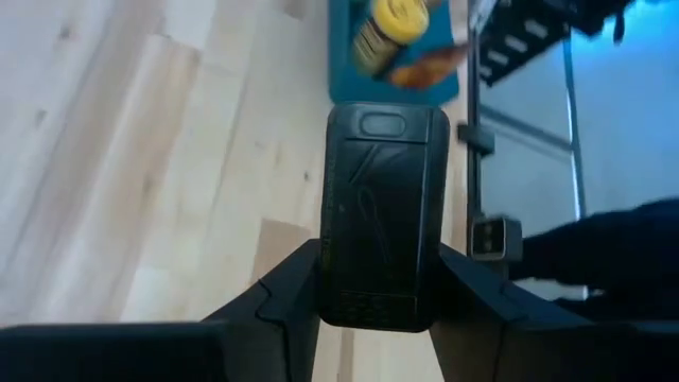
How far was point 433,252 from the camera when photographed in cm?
8.5

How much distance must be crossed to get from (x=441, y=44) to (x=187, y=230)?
327 millimetres

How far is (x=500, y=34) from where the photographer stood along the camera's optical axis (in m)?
0.611

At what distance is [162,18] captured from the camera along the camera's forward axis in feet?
1.038

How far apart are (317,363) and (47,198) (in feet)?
0.809

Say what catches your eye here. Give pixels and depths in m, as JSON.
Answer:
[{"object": "dark green rectangular packet", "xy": [384, 212], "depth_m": 0.084}]

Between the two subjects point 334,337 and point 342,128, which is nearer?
point 342,128

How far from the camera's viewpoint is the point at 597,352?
0.040 metres

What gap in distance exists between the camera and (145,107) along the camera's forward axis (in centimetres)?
29.2

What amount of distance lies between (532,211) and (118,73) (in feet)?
5.678

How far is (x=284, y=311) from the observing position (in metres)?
0.062

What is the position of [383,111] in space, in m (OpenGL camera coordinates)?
(0.010, 0.020, -0.085)

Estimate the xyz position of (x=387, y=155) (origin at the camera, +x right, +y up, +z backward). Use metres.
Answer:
(0.011, 0.010, -0.085)

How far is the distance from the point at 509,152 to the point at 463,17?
1331 millimetres

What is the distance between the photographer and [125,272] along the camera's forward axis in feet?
0.846

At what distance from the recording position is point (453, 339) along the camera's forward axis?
0.078 m

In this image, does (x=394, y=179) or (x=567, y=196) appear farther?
(x=567, y=196)
